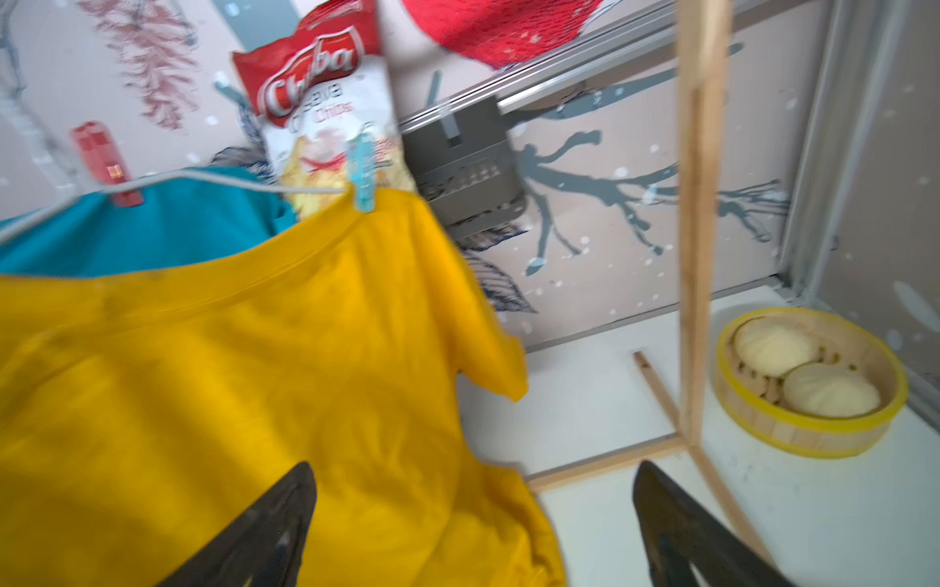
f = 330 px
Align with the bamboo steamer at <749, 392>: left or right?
The bamboo steamer at <749, 392>? right.
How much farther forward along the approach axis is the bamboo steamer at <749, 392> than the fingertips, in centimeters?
23.6 centimeters.
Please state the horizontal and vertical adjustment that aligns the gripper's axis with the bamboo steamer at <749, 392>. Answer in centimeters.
Move the gripper 32.4 centimeters right and 18.6 centimeters down.
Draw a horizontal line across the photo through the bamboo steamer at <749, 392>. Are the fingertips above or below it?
In the photo, the fingertips are below the bamboo steamer at <749, 392>.
